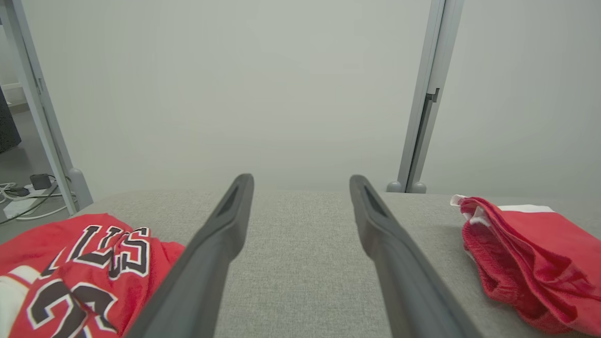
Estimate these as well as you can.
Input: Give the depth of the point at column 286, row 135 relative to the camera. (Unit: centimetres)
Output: 66
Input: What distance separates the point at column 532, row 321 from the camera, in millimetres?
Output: 187
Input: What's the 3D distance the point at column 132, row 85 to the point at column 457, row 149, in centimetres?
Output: 85
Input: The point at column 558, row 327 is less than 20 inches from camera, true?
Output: yes
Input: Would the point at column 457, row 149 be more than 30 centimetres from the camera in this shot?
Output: yes
